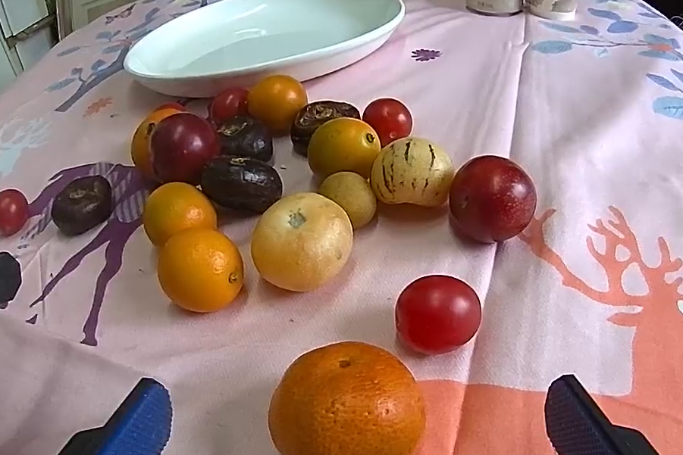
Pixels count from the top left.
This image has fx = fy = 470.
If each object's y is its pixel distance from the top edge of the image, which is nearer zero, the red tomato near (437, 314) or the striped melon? the striped melon
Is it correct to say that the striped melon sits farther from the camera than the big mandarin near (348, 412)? yes
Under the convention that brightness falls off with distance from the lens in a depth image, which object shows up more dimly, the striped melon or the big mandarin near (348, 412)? the striped melon
